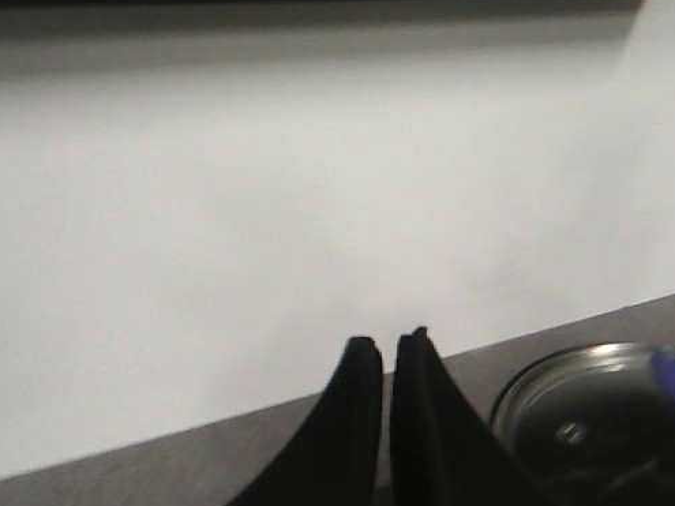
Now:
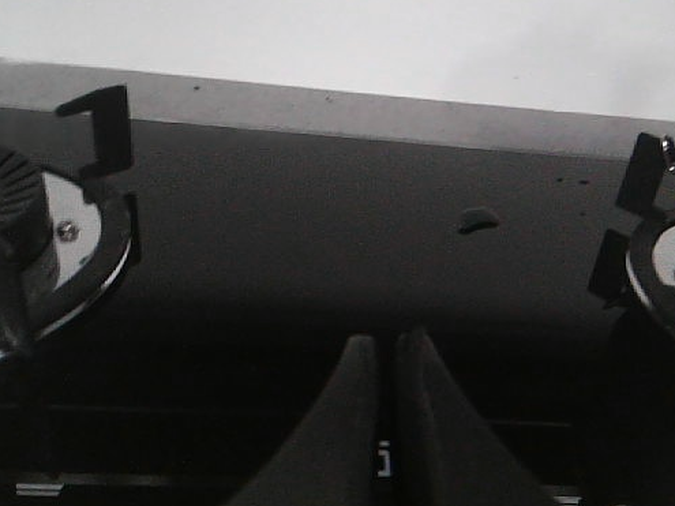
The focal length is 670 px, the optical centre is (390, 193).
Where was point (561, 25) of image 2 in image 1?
[309, 317]
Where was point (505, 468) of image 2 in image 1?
on the gripper
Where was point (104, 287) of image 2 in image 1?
out of view
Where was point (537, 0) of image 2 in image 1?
[277, 304]
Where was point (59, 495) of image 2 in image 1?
out of view
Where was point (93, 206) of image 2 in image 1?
out of view
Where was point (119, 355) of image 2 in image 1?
out of view
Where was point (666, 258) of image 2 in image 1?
out of view
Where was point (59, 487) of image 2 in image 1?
out of view
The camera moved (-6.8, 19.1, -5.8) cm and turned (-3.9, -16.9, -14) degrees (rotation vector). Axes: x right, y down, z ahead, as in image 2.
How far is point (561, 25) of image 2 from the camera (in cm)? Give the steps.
Match in image 1: (309, 317)
Lens distortion: small
Without the rotation = (309, 317) rotated by (3.9, 16.9, 14) degrees = (484, 272)
Shift in y = 272 - 25 = 247 px
Pixels from centre = 272 - 193 = 79 px
Depth = (focal length · move down - pixels from centre · move ahead) / shift = (670 · 19.1 - 79 · (-5.8)) / 247 = (12797 - (-458.2)) / 247 = 13255.2 / 247 = 53.7 cm
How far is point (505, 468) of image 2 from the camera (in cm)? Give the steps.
Match in image 1: it moves with the camera, so can't triangulate
Depth ≈ 7.5 cm
